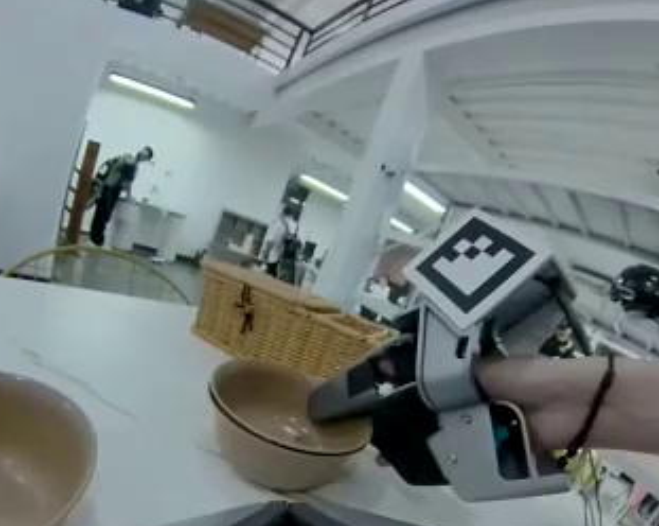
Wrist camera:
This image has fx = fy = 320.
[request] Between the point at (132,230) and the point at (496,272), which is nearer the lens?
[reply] point at (496,272)
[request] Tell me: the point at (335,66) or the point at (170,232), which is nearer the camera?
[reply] point at (335,66)
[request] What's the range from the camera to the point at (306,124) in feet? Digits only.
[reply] 14.2
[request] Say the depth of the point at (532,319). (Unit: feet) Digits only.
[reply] 0.6
